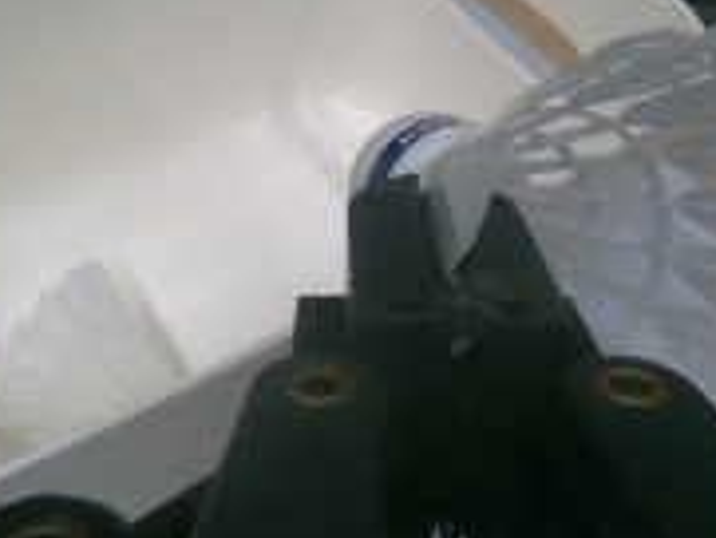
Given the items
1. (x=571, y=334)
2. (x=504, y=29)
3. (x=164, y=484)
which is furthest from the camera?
(x=504, y=29)

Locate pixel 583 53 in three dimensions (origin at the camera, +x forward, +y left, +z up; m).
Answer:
(0.276, -0.073, 0.070)

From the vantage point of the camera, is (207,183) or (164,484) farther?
(207,183)

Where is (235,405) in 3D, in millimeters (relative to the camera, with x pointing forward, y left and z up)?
(181, 26, -28)

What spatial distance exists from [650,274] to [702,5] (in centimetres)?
147.5

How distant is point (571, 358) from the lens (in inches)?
3.16

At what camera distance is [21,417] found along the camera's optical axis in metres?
0.297

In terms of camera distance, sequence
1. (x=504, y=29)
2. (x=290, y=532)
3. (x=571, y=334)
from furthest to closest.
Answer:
(x=504, y=29) → (x=571, y=334) → (x=290, y=532)

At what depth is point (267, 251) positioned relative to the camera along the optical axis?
14.02 inches

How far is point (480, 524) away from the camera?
8.2cm

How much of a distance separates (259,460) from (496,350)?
26 millimetres

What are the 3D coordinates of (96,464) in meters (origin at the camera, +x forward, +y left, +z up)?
(0.165, 0.050, -0.037)

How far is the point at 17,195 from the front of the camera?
1.122 ft

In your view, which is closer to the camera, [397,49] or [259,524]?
[259,524]

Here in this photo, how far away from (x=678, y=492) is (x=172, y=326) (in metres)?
0.285

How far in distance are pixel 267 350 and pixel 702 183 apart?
3.51 inches

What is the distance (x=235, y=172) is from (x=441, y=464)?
0.307 metres

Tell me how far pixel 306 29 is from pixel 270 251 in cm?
9.8

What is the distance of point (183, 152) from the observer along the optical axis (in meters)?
0.372

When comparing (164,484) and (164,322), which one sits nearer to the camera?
(164,484)

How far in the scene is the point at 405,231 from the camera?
10.5 centimetres

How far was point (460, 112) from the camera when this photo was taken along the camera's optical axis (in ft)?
1.117

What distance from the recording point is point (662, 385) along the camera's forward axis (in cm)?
7.4
